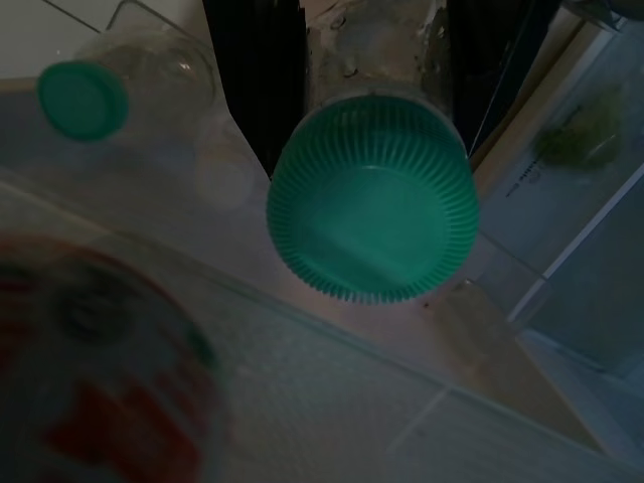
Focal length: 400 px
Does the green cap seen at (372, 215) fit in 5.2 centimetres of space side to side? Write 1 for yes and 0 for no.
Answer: 1
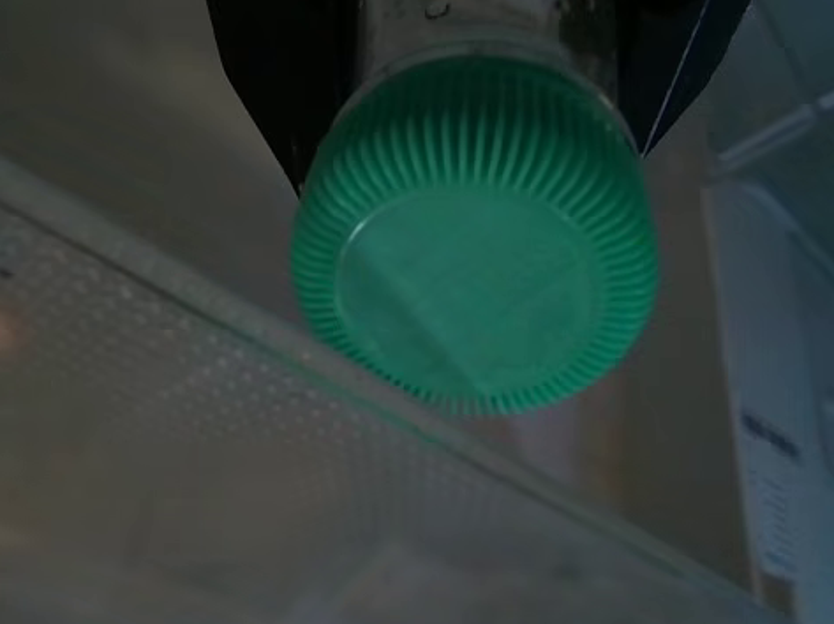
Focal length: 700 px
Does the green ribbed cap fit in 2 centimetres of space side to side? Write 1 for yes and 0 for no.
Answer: 0
